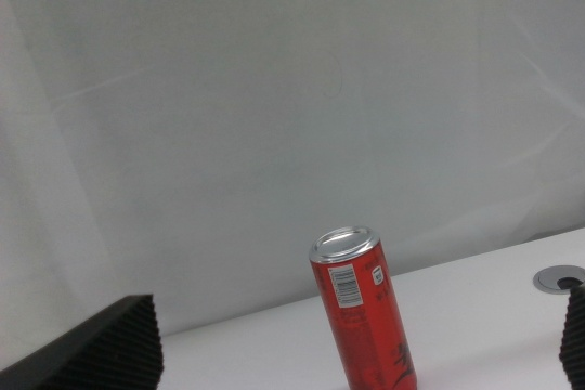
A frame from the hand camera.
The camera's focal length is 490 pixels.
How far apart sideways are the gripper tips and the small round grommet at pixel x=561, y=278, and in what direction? right by 21.1 cm
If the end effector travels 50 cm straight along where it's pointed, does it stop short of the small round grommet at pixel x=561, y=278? nope
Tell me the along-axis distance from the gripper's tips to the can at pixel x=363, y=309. approximately 19.7 cm
